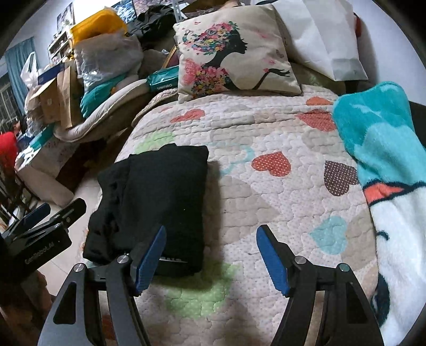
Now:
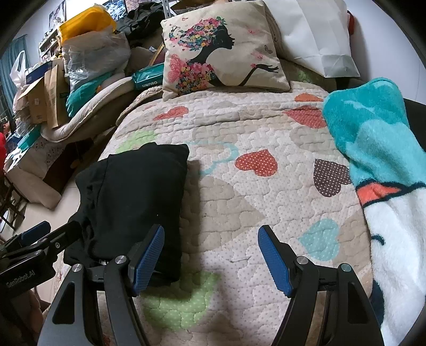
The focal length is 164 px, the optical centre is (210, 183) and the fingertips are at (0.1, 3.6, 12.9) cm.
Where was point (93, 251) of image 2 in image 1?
[116, 244]
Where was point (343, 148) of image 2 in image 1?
[351, 150]
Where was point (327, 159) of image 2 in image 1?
[336, 161]
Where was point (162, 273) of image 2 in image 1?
[187, 263]
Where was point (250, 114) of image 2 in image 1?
[265, 117]
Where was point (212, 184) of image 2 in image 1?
[231, 183]
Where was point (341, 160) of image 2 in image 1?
[350, 161]
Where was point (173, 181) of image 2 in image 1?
[194, 180]
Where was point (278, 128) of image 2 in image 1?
[291, 131]
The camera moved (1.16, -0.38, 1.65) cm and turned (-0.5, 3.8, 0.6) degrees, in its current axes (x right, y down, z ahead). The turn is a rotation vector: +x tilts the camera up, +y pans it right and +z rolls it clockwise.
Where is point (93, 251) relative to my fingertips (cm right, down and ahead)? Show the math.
Same point in image 1: (116, 244)
Lens distortion: too large to triangulate
Depth ~ 12.6 cm
Right of the camera ~ -12.1 cm
Down from the camera ~ 7.0 cm
Offset = (right, down, depth) - fingertips = (-12.1, 7.0, 12.6) - (0.1, 3.6, 12.9) = (-12.2, 3.4, -0.3) cm
Would the fingertips close on that exact spot? no
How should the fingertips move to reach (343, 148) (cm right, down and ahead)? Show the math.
Same point in image 1: (351, 150)
Lens distortion: too large to triangulate
Depth ~ 20.0 cm
Right of the camera ~ 21.8 cm
Down from the camera ~ -5.7 cm
Offset = (right, down, depth) - fingertips = (21.8, -5.7, 20.0) - (0.1, 3.6, 12.9) = (21.7, -9.3, 7.1) cm
Would the fingertips close on that exact spot? no
